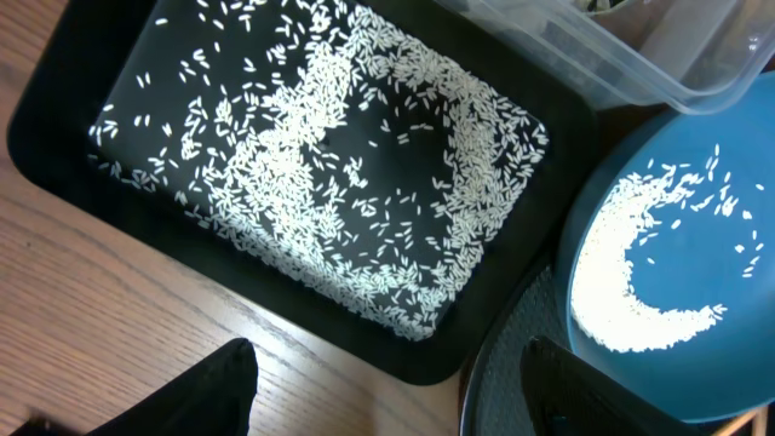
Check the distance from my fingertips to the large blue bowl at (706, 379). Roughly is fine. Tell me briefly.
289 mm from the fingertips.

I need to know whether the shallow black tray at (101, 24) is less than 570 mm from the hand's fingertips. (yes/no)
Yes

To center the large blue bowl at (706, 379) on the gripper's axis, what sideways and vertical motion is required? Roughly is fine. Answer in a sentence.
The in-plane displacement from the gripper axis to the large blue bowl at (706, 379) amounts to 218 mm to the right and 146 mm down.

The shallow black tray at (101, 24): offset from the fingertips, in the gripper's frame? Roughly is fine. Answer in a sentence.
You'd move 157 mm to the left, 74 mm up and 165 mm forward.

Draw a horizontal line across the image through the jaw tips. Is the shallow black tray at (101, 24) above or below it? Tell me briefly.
The shallow black tray at (101, 24) appears above the jaw tips in the image.

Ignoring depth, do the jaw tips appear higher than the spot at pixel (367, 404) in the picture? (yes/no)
Yes.

